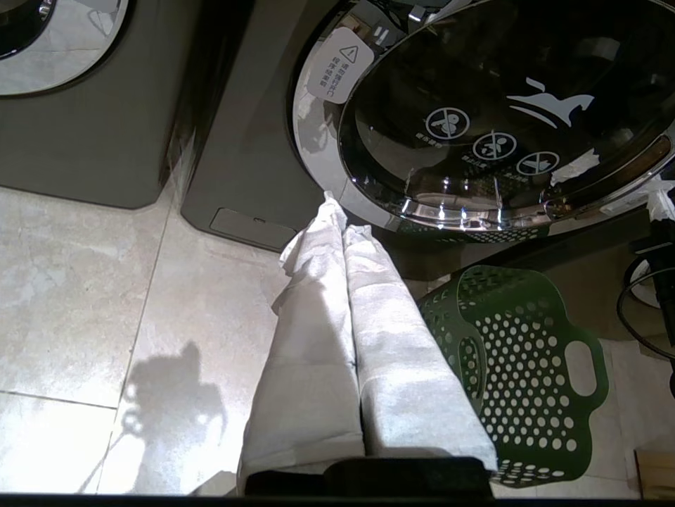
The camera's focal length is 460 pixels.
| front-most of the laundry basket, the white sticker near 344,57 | white sticker |
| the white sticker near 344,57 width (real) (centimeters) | 5.6 |
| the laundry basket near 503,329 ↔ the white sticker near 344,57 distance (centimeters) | 77.6 |
